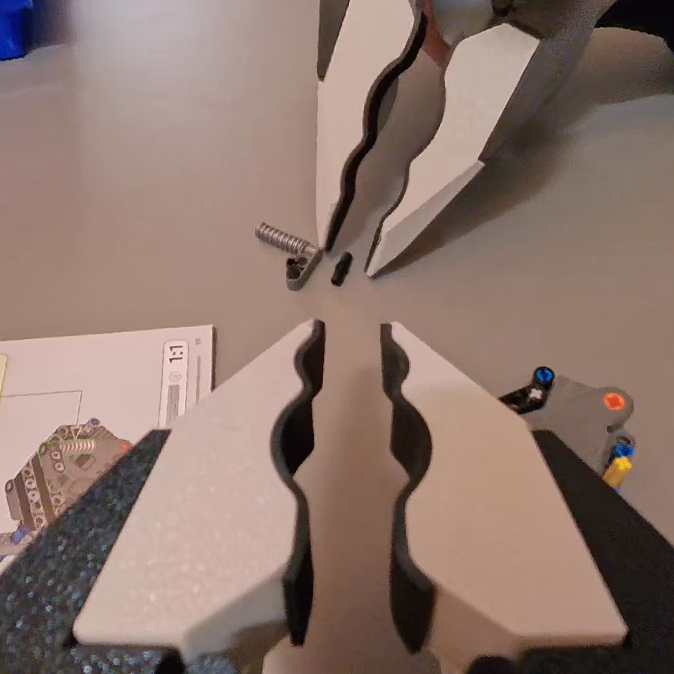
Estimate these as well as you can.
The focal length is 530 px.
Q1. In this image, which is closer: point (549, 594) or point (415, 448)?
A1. point (549, 594)

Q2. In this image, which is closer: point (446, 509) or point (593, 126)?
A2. point (446, 509)

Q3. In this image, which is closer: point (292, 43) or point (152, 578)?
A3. point (152, 578)

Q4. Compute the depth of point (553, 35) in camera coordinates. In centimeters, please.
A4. 18.4 cm

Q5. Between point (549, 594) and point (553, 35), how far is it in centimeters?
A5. 18.3 cm

